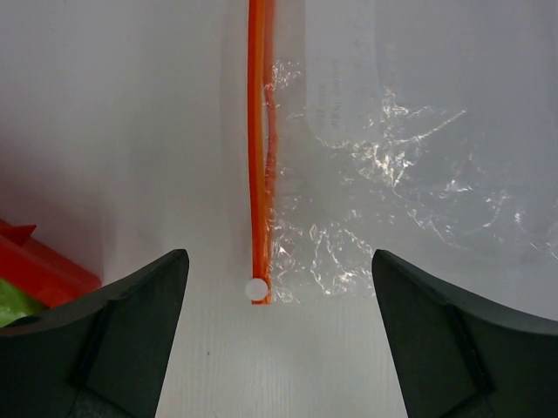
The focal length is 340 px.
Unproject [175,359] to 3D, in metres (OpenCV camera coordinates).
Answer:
(-0.080, 0.109, 0.253)

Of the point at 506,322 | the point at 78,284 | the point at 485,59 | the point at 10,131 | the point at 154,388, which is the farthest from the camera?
the point at 485,59

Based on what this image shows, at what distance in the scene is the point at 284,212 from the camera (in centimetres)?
26.0

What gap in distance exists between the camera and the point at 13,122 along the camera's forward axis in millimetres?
232

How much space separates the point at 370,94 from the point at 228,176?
0.13 meters

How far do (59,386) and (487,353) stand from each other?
0.276 ft

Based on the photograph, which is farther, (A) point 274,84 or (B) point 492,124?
(B) point 492,124

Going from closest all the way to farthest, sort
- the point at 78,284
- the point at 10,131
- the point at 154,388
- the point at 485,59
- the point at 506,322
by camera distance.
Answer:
the point at 506,322 → the point at 154,388 → the point at 78,284 → the point at 10,131 → the point at 485,59

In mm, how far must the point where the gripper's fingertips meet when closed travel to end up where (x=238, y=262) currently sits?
113

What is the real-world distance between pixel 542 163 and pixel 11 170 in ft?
1.35

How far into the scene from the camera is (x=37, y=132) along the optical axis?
23.5cm

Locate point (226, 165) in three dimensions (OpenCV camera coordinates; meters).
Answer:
(-0.042, -0.035, 0.253)

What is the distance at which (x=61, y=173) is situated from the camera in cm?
23.8

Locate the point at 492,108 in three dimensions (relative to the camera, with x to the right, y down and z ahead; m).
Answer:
(0.174, -0.086, 0.280)

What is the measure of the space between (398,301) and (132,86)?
0.23 m

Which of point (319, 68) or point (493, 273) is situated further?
point (493, 273)

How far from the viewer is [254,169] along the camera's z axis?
0.24m

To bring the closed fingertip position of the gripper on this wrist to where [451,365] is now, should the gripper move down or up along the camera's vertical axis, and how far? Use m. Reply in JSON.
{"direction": "down", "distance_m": 0.017}

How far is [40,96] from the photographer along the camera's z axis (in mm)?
234

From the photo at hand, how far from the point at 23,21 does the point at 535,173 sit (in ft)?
1.34

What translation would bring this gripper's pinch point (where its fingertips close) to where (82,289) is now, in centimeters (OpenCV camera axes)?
(-10.1, 2.0, 2.5)

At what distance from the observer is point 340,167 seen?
26.4 centimetres

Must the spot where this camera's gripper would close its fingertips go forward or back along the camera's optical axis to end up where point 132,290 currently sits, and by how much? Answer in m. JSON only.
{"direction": "back", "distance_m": 0.052}

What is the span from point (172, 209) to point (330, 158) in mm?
125

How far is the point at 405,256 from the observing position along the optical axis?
0.27 metres

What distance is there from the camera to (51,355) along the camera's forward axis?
6.3 cm

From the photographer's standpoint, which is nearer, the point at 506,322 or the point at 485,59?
the point at 506,322
